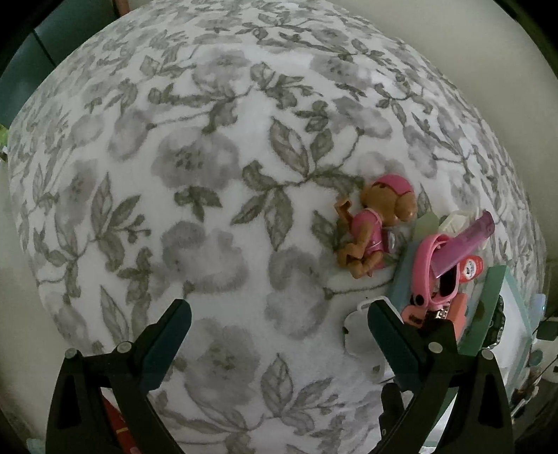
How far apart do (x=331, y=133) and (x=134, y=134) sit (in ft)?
0.590

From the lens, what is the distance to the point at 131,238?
5.38 inches

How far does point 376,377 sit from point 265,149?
0.211 metres

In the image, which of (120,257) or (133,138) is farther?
(133,138)

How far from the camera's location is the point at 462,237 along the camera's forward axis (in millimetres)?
126

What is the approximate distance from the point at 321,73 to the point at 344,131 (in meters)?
0.084

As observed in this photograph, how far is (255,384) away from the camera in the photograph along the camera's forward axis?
0.414 feet

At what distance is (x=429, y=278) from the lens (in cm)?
13.4

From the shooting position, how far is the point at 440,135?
202 mm

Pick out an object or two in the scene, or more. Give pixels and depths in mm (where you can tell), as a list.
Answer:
- teal cabinet [39, 40]
- purple handle [441, 256]: 130 mm

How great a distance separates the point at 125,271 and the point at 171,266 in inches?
1.62

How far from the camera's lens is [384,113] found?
0.193 metres

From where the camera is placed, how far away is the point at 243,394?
4.84 inches

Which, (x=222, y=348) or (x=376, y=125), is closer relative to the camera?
(x=222, y=348)

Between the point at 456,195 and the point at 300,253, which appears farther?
the point at 456,195

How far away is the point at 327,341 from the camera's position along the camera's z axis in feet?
0.459

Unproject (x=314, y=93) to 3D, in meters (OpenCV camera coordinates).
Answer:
(0.035, -0.134, 0.185)

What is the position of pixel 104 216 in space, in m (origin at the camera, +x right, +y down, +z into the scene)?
(-0.144, -0.012, 0.136)
